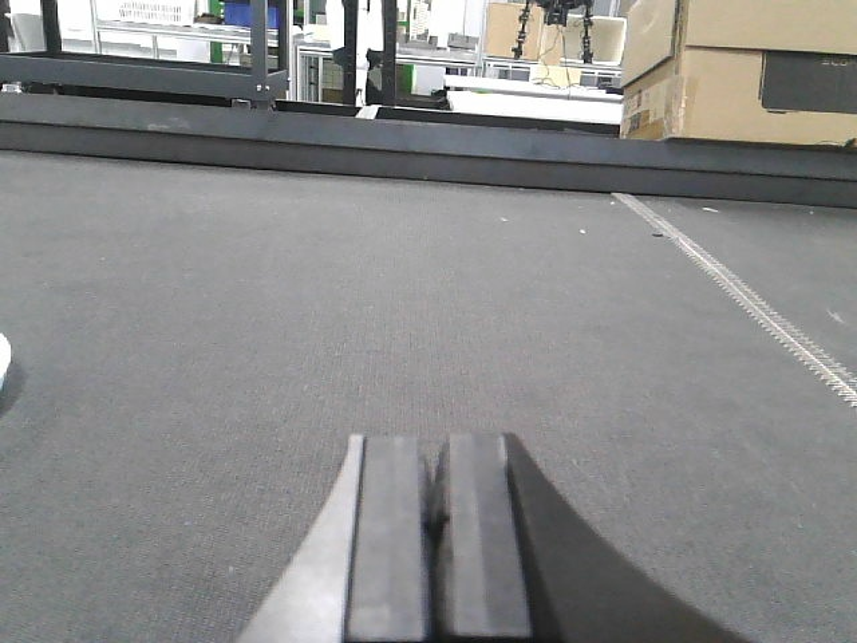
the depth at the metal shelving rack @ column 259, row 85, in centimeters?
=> Estimated at 156.9 cm.
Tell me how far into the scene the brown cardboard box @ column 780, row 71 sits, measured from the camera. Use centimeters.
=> Somewhere near 90.0 cm.
